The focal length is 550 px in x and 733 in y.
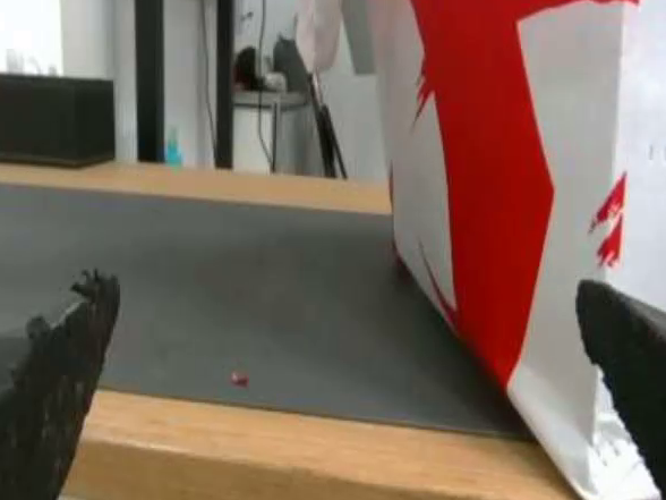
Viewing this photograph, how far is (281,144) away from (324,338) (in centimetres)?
190.7

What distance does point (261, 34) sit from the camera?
2.984 m

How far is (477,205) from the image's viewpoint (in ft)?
0.832

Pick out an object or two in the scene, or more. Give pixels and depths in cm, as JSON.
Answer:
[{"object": "tiny red scrap", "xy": [238, 380], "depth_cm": 28.5}]

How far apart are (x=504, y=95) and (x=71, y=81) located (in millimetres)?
721

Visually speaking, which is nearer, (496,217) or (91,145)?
(496,217)

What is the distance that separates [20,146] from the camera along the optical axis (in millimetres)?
791

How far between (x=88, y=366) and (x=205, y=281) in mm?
302

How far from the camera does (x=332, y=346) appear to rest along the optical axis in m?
0.329

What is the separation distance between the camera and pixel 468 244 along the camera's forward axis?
0.264 meters

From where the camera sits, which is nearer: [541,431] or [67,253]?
[541,431]

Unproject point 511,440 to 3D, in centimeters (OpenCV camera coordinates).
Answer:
(8.3, 6.7, 25.9)

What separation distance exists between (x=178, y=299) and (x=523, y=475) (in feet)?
0.778

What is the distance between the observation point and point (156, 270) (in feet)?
1.379

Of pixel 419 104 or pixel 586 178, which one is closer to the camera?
pixel 586 178

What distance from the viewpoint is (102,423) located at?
24.8cm

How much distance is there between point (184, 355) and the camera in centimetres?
30.6

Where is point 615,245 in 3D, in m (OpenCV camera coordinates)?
(0.099, -0.001, 0.199)
